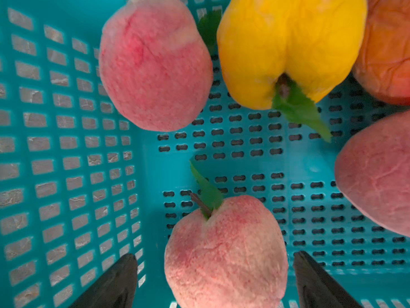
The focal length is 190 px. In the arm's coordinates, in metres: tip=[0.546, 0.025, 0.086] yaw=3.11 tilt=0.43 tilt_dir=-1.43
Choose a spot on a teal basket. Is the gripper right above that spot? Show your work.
Teal basket: pixel (36, 145)
Spot straight below the gripper: (214, 269)
Error right in the image ≈ -0.086 m
Error up in the image ≈ 0.057 m
Image right, in the arm's axes = (cos(yaw), sin(yaw)) = (cos(3.11), sin(3.11)) = (-1.000, 0.032)
Image up, in the arm's axes = (-sin(yaw), cos(yaw)) = (-0.032, -1.000)
Move = error right × image right + error up × image up = -0.086 × (-1.000, 0.032) + 0.057 × (-0.032, -1.000) = (0.084, -0.060) m
Target = tip + move = (0.546, 0.025) + (0.084, -0.060) = (0.630, -0.035) m
Length of the move = √(0.084² + (-0.060)²) = 0.103 m
Lined up (within 0.02 m)? 0.103 ≥ 0.02, so no
